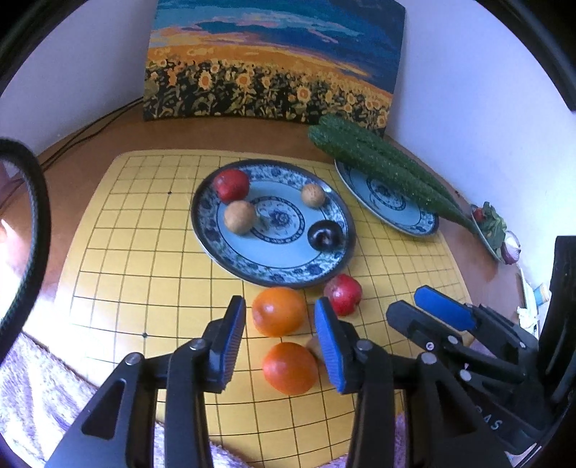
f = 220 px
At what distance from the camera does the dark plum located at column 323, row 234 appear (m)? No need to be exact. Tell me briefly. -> The depth is 0.17 metres.
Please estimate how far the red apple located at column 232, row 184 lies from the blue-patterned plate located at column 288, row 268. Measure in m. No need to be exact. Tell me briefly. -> I'd say 0.08 metres.
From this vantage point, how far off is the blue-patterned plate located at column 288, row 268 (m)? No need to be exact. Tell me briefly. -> Somewhere near 0.17 metres.
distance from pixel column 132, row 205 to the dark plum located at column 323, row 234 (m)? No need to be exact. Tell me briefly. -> Roughly 0.18 metres in a straight line.
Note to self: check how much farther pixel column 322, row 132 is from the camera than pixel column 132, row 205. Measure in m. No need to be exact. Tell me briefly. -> It's 0.06 metres farther away.
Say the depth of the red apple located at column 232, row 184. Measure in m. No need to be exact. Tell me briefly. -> That's 0.18 metres.
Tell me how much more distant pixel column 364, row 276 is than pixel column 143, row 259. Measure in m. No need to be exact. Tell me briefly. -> Roughly 0.04 metres.
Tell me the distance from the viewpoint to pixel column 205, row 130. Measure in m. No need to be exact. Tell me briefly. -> Pixel column 205, row 130 sits about 0.28 metres away.
